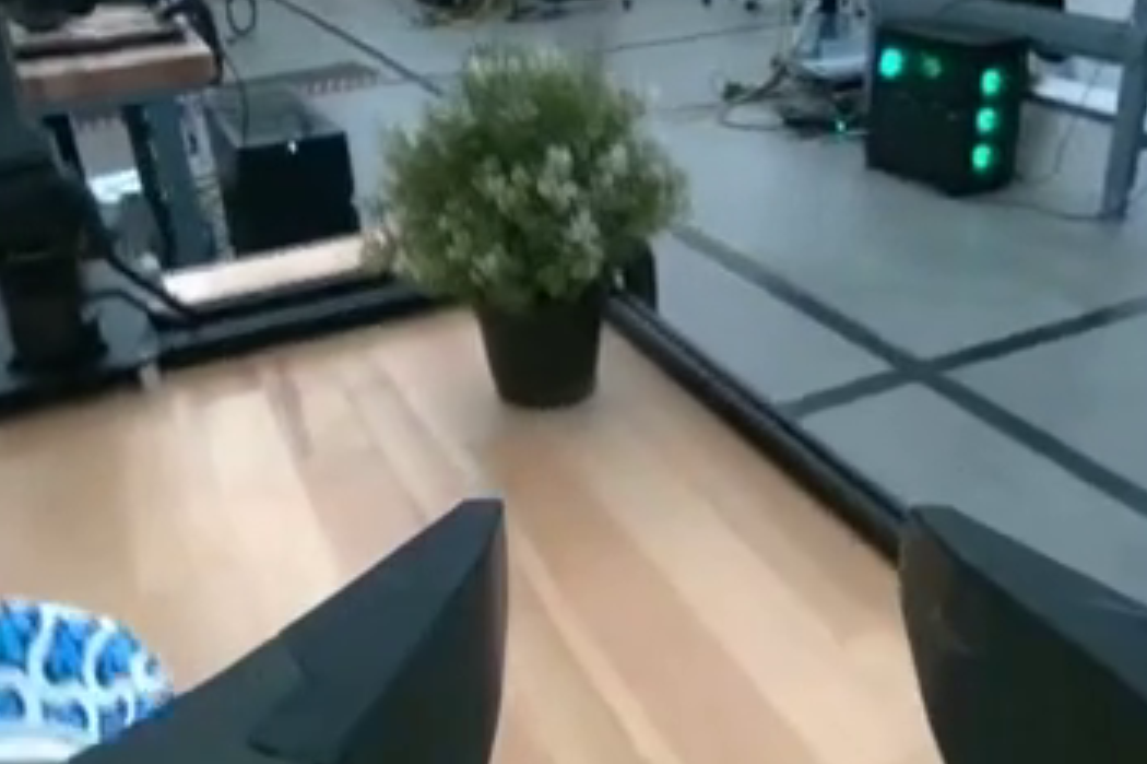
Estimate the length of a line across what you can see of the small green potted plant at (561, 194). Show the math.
Actual size ≈ 14.6 cm
Endpoints: (453, 298), (640, 120)
Apparent size = sqrt((640 - 453)^2 + (298 - 120)^2) = 258 px
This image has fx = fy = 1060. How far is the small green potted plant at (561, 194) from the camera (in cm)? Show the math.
Distance = focal length * actual size / apparent size = 1060 * 14.6 / 258 = 60.0 cm
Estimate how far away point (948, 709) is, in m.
0.10
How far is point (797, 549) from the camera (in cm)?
52.9
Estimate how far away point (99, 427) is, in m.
0.68
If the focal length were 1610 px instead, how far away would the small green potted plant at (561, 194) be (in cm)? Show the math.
Distance = focal length * actual size / apparent size = 1610 * 14.6 / 258 = 91.1 cm
